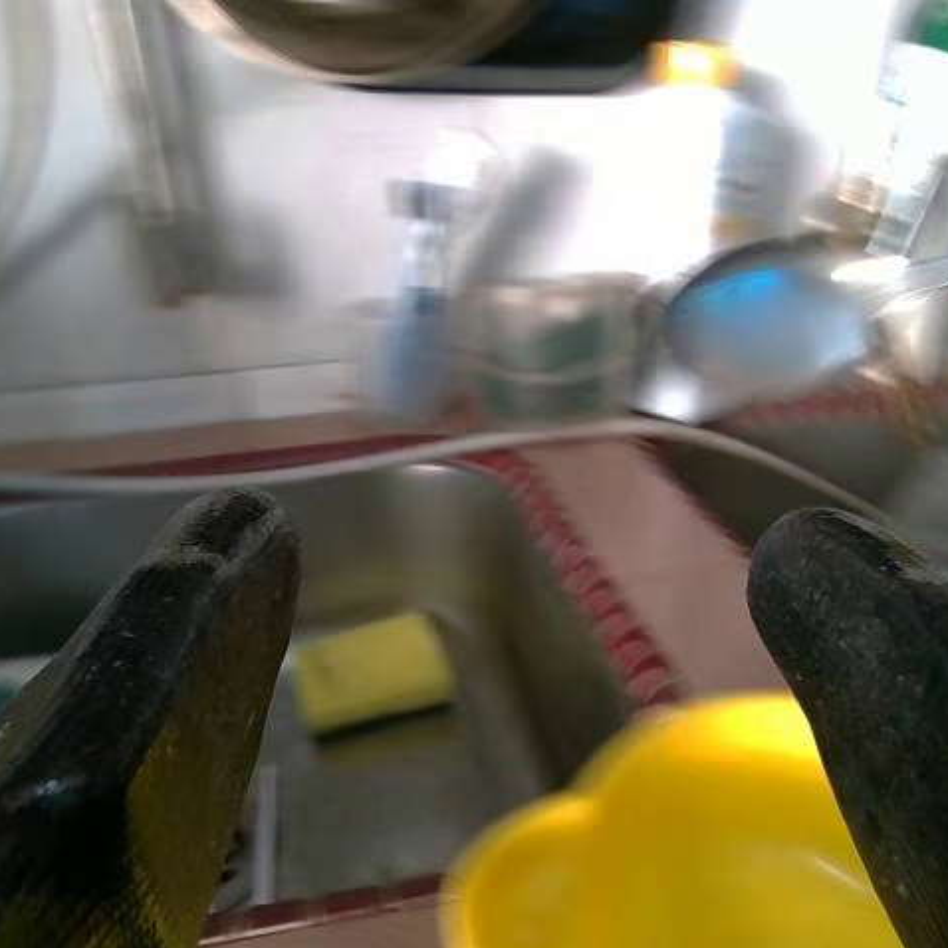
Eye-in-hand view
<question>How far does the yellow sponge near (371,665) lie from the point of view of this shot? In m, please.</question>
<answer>0.517 metres</answer>
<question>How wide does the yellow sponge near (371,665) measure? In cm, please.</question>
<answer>9.7 centimetres</answer>
